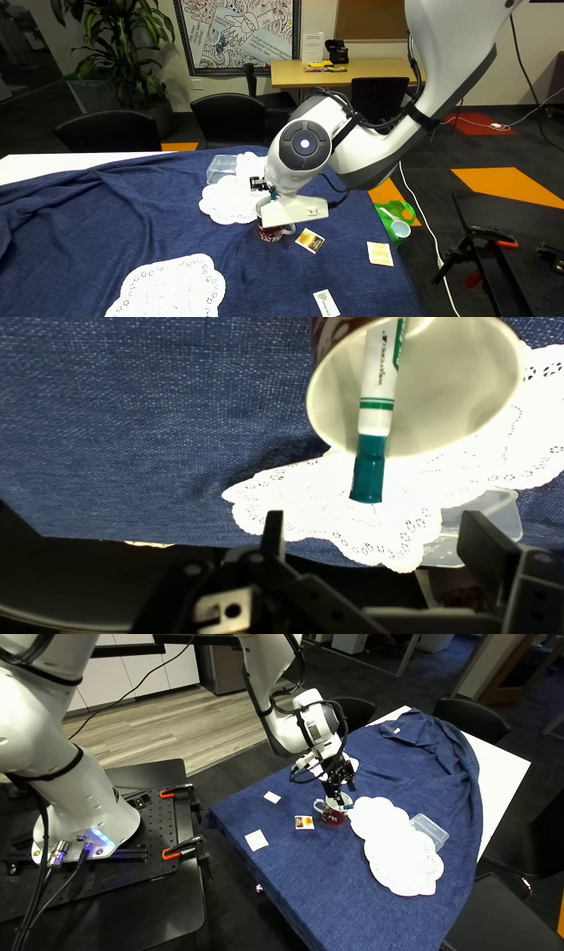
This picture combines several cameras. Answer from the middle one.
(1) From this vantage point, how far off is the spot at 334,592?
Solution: 9.3 cm
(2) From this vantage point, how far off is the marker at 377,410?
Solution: 17.7 cm
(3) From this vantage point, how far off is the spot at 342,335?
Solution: 14.1 cm
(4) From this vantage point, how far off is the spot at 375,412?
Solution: 17.8 cm
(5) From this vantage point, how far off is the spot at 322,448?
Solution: 34.7 cm
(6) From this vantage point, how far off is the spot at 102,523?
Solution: 49.8 cm
